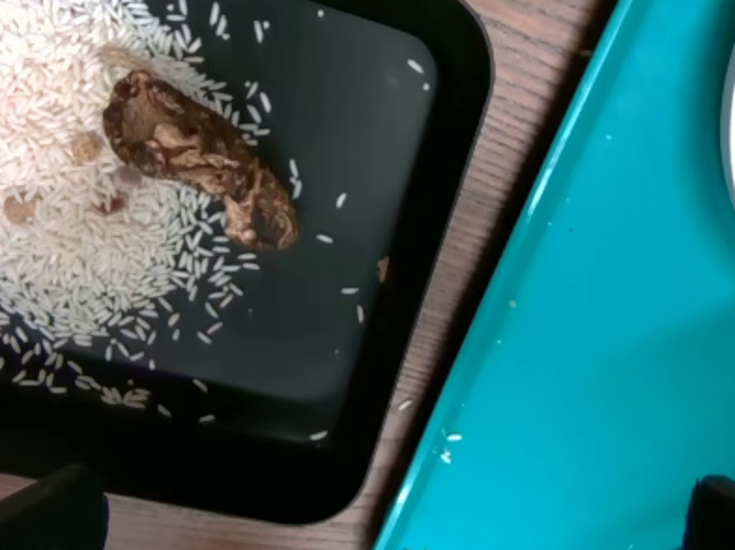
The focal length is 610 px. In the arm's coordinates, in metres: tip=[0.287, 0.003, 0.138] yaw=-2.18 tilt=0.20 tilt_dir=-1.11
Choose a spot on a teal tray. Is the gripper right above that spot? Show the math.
Teal tray: at (648, 375)
Where the gripper would land: (360, 270)
Error right in the picture ≈ 0.123 m
Error up in the picture ≈ -0.048 m
Picture right, in the arm's axes = (cos(yaw), sin(yaw)) = (cos(-2.18), sin(-2.18)) = (-0.572, -0.820)
Picture up, in the arm's axes = (-sin(yaw), cos(yaw)) = (0.820, -0.572)
Move = error right × picture right + error up × picture up = 0.123 × (-0.572, -0.820) + (-0.048) × (0.820, -0.572) = (-0.110, -0.073) m
Goal = tip + move = (0.287, 0.003) + (-0.110, -0.073) = (0.177, -0.070) m
Distance to move = √((-0.110)² + (-0.073)²) = 0.132 m
Lined up (within 0.02 m)? 0.132 ≥ 0.02, so no
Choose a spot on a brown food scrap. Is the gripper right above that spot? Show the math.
Brown food scrap: at (169, 135)
Where the gripper would land: (360, 270)
Error right in the picture ≈ -0.059 m
Error up in the picture ≈ 0.051 m
Picture right, in the arm's axes = (cos(yaw), sin(yaw)) = (cos(-2.18), sin(-2.18)) = (-0.572, -0.820)
Picture up, in the arm's axes = (-sin(yaw), cos(yaw)) = (0.820, -0.572)
Move = error right × picture right + error up × picture up = -0.059 × (-0.572, -0.820) + 0.051 × (0.820, -0.572) = (0.076, 0.019) m
Goal = tip + move = (0.287, 0.003) + (0.076, 0.019) = (0.363, 0.022) m
Distance to move = √(0.076² + 0.019²) = 0.078 m
Lined up (within 0.02 m)? 0.078 ≥ 0.02, so no
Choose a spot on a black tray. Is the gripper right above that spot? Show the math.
Black tray: at (244, 466)
Where the gripper would land: (360, 270)
Error right in the picture ≈ -0.046 m
Error up in the picture ≈ -0.077 m
Picture right, in the arm's axes = (cos(yaw), sin(yaw)) = (cos(-2.18), sin(-2.18)) = (-0.572, -0.820)
Picture up, in the arm's axes = (-sin(yaw), cos(yaw)) = (0.820, -0.572)
Move = error right × picture right + error up × picture up = -0.046 × (-0.572, -0.820) + (-0.077) × (0.820, -0.572) = (-0.037, 0.082) m
Goal = tip + move = (0.287, 0.003) + (-0.037, 0.082) = (0.250, 0.085) m
Distance to move = √((-0.037)² + 0.082²) = 0.090 m
Lined up (within 0.02 m)? 0.090 ≥ 0.02, so no
